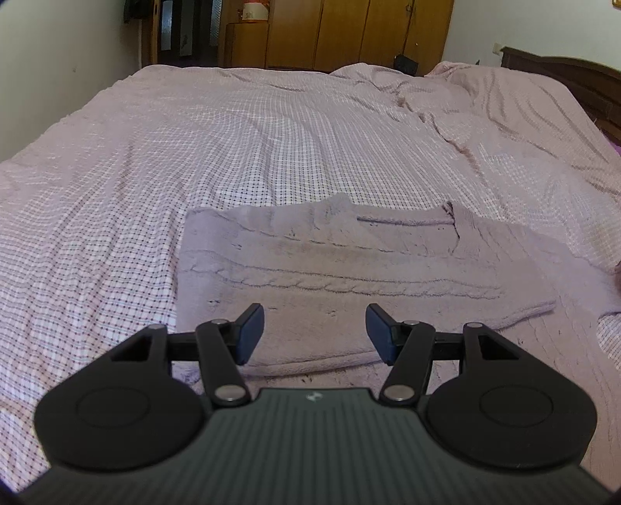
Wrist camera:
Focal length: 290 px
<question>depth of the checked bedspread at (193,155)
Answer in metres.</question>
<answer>0.409 m</answer>
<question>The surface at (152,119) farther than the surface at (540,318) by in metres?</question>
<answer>0.285 m</answer>
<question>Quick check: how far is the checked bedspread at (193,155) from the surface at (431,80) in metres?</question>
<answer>1.291 m</answer>
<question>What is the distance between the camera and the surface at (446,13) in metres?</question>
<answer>1.895 m</answer>
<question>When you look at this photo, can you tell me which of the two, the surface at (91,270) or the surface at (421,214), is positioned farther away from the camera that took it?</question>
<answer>The surface at (421,214)</answer>
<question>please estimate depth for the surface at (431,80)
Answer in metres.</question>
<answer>1.202 m</answer>
